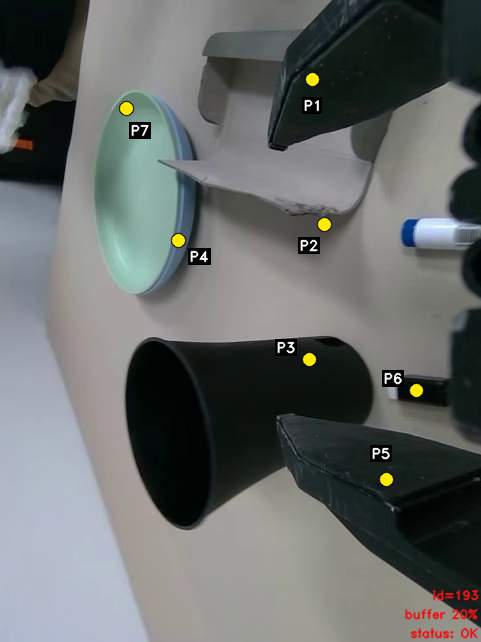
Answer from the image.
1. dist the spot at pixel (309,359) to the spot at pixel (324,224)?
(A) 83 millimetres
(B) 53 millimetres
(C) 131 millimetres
A
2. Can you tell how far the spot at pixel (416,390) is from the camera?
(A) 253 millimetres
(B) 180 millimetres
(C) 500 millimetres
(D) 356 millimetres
B
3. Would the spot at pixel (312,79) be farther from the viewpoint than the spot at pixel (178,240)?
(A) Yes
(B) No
B
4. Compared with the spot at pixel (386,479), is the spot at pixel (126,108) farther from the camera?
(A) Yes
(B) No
A
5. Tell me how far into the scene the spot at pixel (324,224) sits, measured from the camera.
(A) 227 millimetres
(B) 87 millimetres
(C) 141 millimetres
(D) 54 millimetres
A
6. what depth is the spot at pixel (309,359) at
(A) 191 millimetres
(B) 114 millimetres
A
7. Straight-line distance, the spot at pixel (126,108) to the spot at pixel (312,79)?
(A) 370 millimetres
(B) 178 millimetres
A
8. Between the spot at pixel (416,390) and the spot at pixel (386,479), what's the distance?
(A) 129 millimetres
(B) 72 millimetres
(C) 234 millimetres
A
